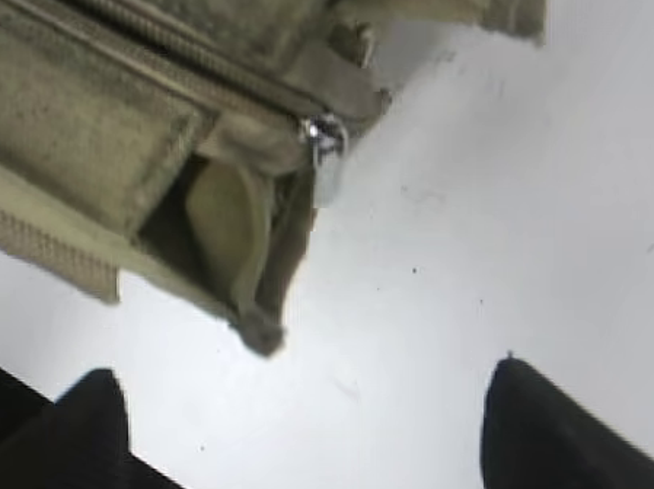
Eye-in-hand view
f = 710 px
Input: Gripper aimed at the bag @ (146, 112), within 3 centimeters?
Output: no
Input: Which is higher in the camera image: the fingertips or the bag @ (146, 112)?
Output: the bag @ (146, 112)
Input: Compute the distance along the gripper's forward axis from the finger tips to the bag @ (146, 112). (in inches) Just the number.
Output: 1.9
